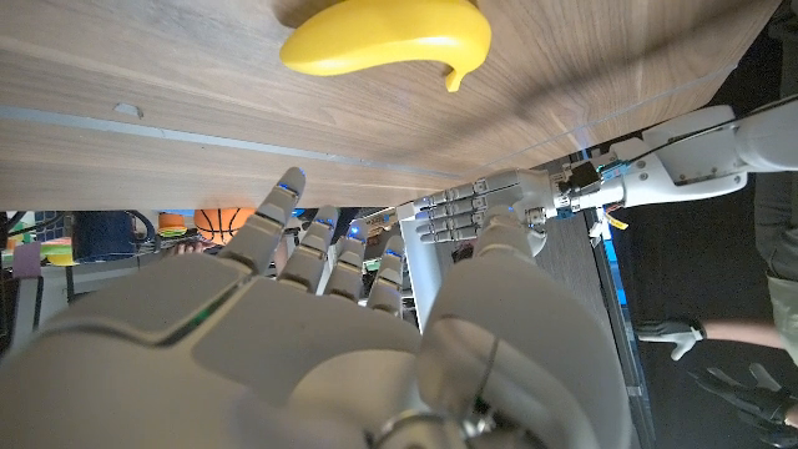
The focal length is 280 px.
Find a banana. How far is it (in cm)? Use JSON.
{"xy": [383, 41], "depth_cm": 17.3}
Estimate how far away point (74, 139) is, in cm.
24.3
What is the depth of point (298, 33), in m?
0.17
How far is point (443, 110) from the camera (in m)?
0.34
